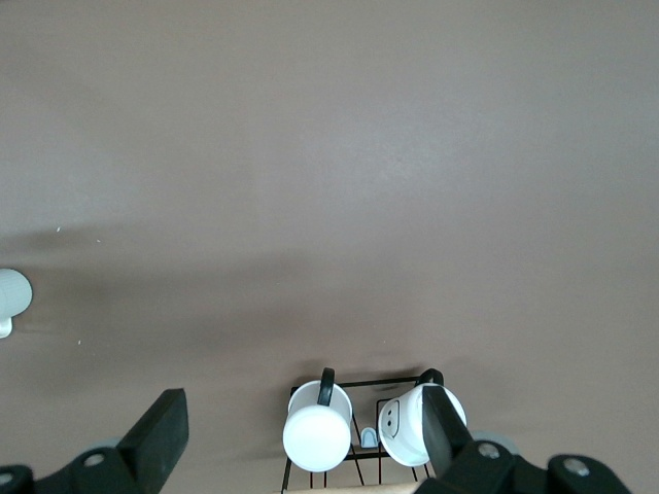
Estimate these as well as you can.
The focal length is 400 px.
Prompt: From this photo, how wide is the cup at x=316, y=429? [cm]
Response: 8.0

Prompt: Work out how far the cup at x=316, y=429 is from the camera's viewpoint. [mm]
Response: 501

